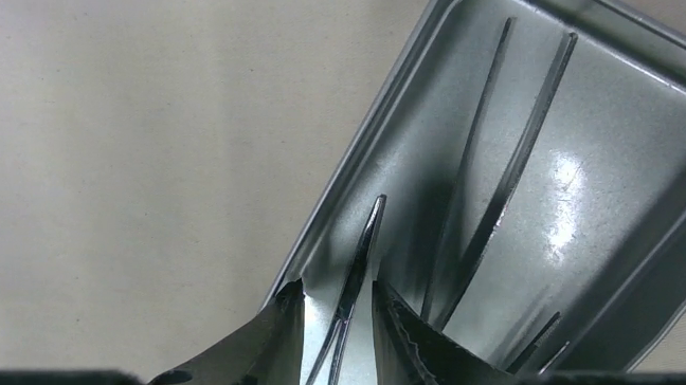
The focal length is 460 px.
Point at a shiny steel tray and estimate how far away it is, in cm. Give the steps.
Position in the image: (570, 146)
Endpoints: (356, 135), (680, 313)
Span in the image = sqrt((680 - 356)^2 + (313 - 135)^2) = 370 px
Physical span: about 10.6 cm
Depth = focal length * physical span / span in the image = 460 * 10.6 / 370 = 13.2 cm
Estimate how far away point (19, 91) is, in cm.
16.0
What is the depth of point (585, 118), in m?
0.12
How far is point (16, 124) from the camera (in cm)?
16.4
